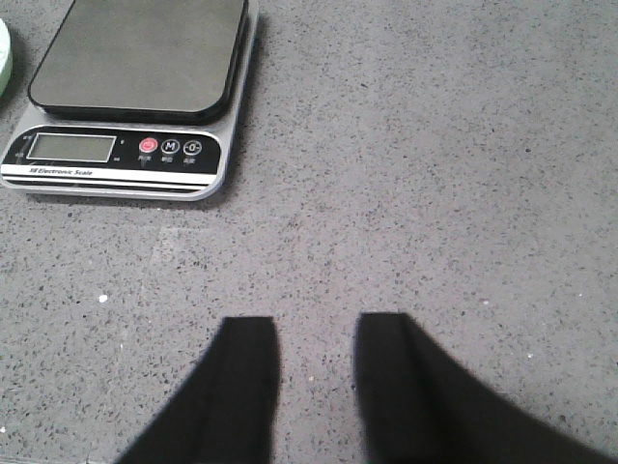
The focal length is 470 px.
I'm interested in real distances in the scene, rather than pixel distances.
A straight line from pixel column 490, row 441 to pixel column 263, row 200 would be 255 mm long.
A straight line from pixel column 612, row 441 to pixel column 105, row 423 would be 254 mm long.
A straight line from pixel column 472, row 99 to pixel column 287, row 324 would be 220 mm long.
